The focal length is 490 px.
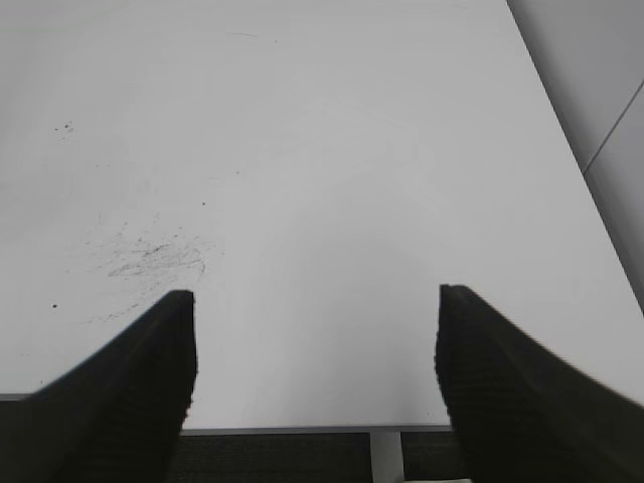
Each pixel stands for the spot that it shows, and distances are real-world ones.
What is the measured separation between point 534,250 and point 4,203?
46.0 cm

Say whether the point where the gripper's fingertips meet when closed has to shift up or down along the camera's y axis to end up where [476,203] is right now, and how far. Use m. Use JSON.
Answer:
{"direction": "up", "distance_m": 0.042}

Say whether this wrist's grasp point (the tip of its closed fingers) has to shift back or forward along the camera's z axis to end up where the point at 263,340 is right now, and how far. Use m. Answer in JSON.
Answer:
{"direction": "forward", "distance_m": 0.247}

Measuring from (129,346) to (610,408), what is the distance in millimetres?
79

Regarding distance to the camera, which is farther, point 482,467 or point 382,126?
point 382,126

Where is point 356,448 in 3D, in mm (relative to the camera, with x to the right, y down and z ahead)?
(70, 492, 1084)

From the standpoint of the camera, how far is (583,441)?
0.205 feet

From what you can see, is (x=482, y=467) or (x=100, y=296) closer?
(x=482, y=467)

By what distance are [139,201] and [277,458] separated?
32.48 inches

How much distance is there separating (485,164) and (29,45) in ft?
1.699

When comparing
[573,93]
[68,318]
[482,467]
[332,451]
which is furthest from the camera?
[332,451]

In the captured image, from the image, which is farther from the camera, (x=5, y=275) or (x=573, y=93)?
(x=573, y=93)

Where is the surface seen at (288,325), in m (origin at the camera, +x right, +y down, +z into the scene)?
(-0.028, 0.078, 0.375)

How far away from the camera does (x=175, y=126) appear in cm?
49.8

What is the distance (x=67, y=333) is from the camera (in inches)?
14.42

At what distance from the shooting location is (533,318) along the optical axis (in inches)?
15.11

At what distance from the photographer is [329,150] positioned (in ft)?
1.584

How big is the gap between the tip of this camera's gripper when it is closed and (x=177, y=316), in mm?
35

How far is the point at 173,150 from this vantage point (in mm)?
478

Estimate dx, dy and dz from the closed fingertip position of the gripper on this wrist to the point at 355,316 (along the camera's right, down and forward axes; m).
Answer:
(0.025, 0.047, 0.259)

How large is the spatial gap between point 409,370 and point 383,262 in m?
0.091

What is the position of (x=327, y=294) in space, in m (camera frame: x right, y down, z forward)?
(0.002, 0.057, 0.391)

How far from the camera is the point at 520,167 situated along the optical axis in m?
0.476

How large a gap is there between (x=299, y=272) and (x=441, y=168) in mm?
176

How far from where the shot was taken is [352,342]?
1.209ft

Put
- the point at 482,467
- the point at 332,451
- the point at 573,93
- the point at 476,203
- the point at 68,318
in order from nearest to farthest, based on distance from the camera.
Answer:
the point at 482,467 < the point at 68,318 < the point at 476,203 < the point at 573,93 < the point at 332,451

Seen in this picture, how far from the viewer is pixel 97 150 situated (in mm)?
475
